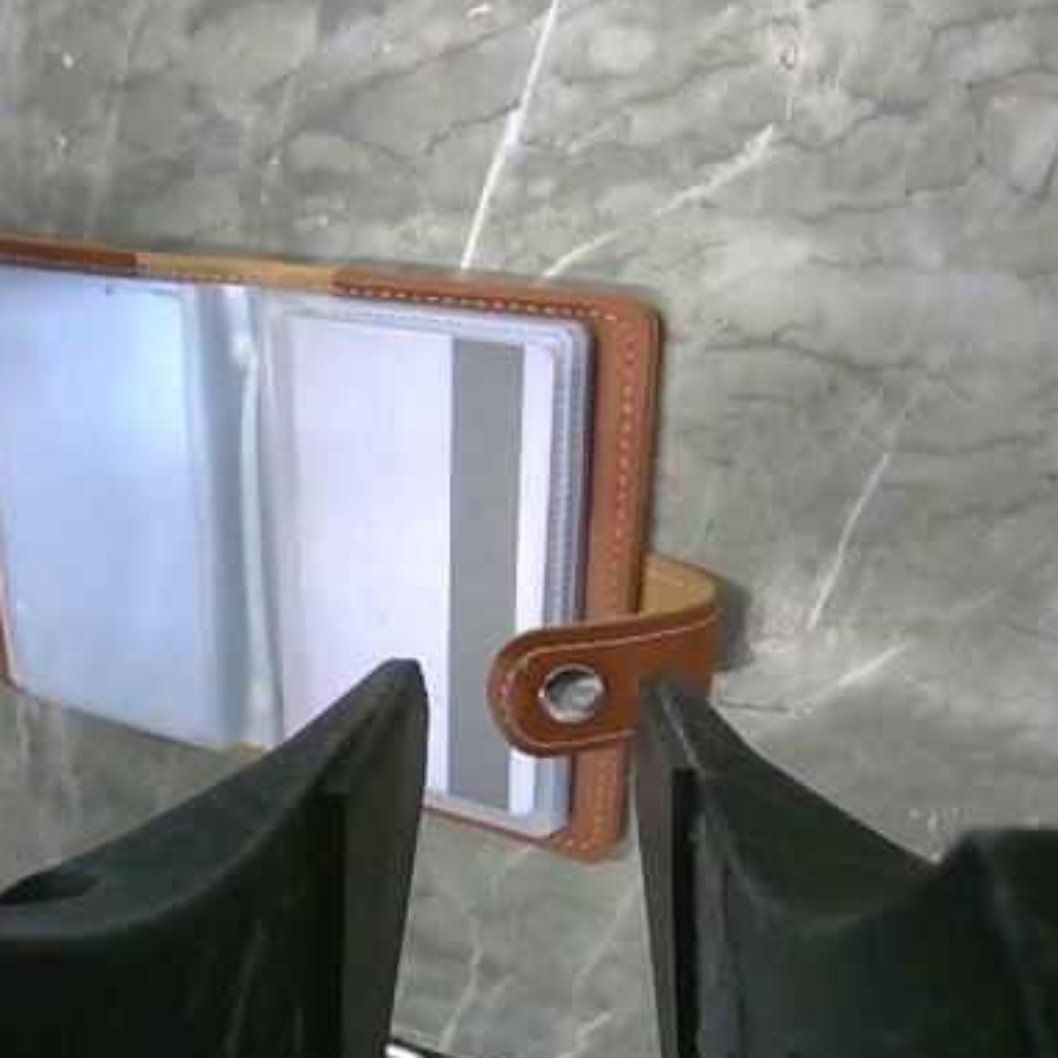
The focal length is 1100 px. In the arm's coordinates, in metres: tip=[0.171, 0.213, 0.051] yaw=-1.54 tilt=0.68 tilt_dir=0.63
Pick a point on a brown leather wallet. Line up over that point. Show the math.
Brown leather wallet: pixel (640, 631)
Going straight down, the gripper lands at: (593, 637)
Error right in the picture: about 0.005 m
Error up in the picture: about 0.000 m
Picture right, in the arm's axes = (cos(yaw), sin(yaw)) = (cos(-1.54), sin(-1.54)) = (0.031, -1.000)
Picture up, in the arm's axes = (-sin(yaw), cos(yaw)) = (1.000, 0.031)
Move = error right * picture right + error up * picture up = 0.005 * (0.031, -1.000) + 0.000 * (1.000, 0.031) = (0.000, -0.005) m
Target = tip + move = (0.171, 0.213) + (0.000, -0.005) = (0.171, 0.208) m
Length of the move = sqrt(0.000^2 + (-0.005)^2) = 0.005 m
Already lined up (within 0.02 m)? 0.005 < 0.02, so yes
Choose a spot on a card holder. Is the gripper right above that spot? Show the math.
Card holder: pixel (251, 479)
Going straight down, the gripper lands at: (593, 637)
Error right in the picture: about -0.078 m
Error up in the picture: about 0.011 m
Picture right, in the arm's axes = (cos(yaw), sin(yaw)) = (cos(-1.54), sin(-1.54)) = (0.031, -1.000)
Picture up, in the arm's axes = (-sin(yaw), cos(yaw)) = (1.000, 0.031)
Move = error right * picture right + error up * picture up = -0.078 * (0.031, -1.000) + 0.011 * (1.000, 0.031) = (0.009, 0.078) m
Target = tip + move = (0.171, 0.213) + (0.009, 0.078) = (0.180, 0.291) m
Length of the move = sqrt(0.009^2 + 0.078^2) = 0.079 m
Lined up (within 0.02 m)? 0.079 >= 0.02, so no
